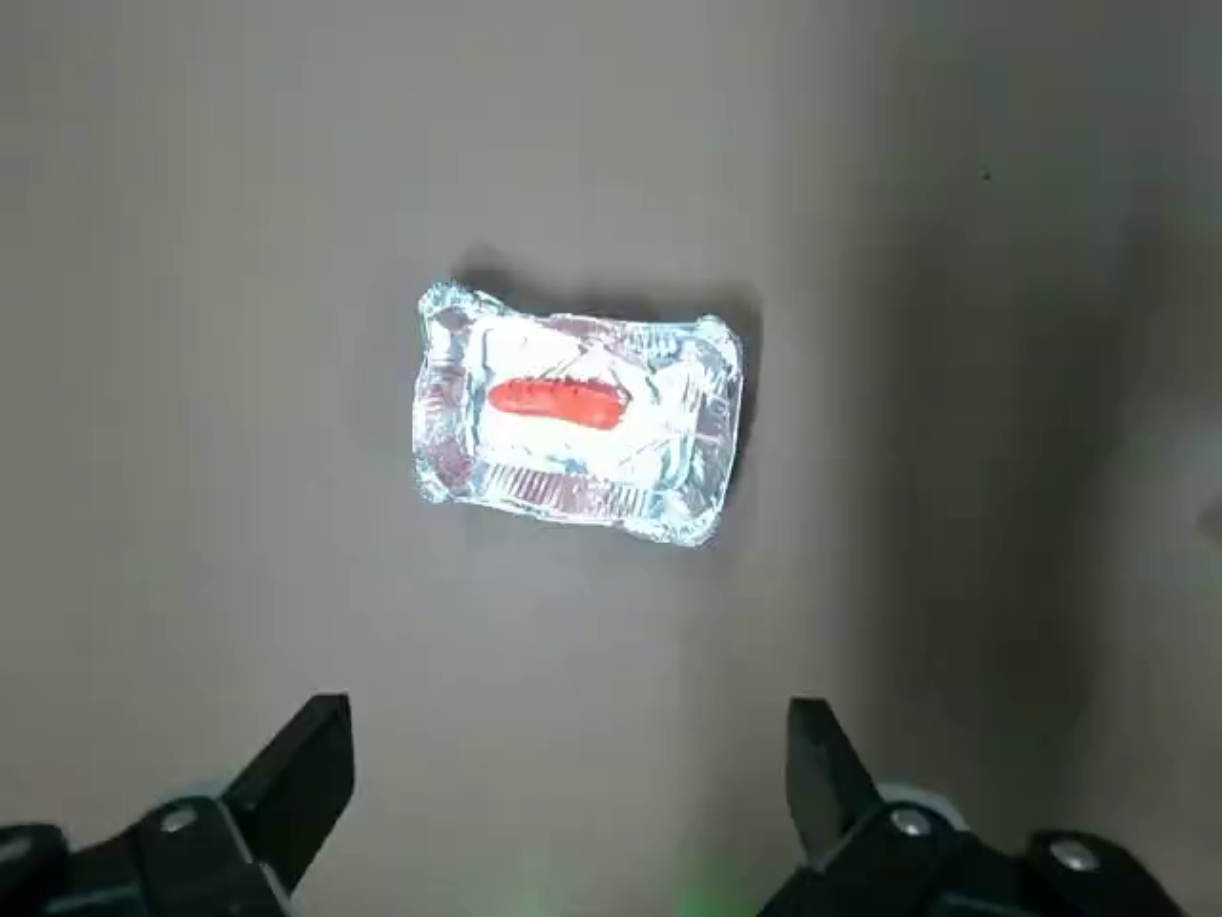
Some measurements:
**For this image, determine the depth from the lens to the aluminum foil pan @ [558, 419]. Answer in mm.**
541 mm

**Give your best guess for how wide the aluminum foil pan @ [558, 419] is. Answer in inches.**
5.7 in

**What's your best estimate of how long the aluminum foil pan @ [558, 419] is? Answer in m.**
0.230 m

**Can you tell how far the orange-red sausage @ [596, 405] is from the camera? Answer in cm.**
52.9 cm

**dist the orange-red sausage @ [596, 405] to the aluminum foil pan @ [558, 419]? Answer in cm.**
3.2 cm

